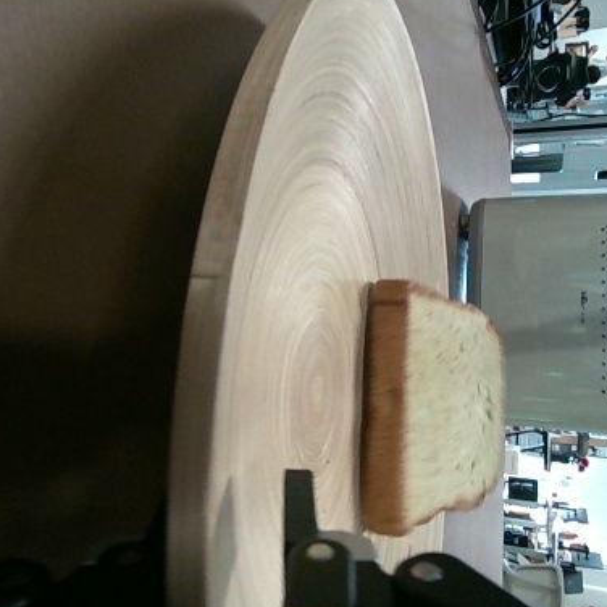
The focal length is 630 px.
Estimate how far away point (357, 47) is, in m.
0.239
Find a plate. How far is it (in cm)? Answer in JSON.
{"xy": [294, 230], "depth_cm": 21.8}
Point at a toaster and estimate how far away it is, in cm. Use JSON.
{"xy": [560, 310], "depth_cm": 61.5}
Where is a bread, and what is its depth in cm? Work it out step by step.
Pixel: (435, 425)
Endpoints: (429, 520), (438, 293)
Size in pixels = √((438 − 429)² + (520 − 293)²) = 227 px
Actual size ≈ 11.3 cm
Distance from the camera = focal length × actual size ÷ size in pixels = 630 × 11.3 ÷ 227 = 31.4 cm
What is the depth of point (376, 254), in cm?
31.6
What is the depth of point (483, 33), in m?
0.896
